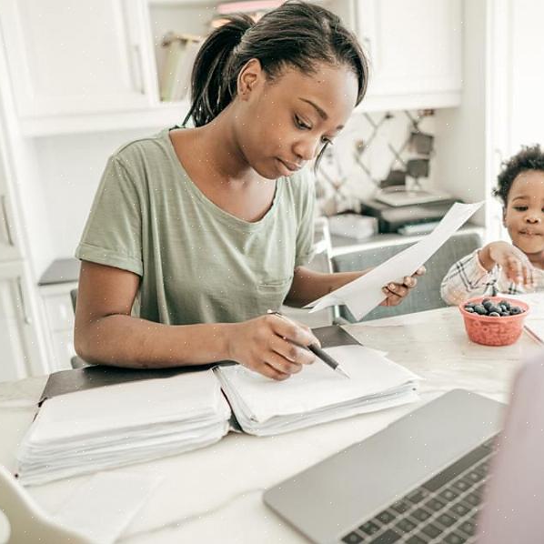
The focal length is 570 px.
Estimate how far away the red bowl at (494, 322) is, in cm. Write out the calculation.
Edge pixels: (458, 309), (528, 309)
True size: about 12.1 cm
Size in the image = 528 - 458 = 70 px
Depth = focal length * true size / size in the image = 570 * 12.1 / 70 = 98.5 cm
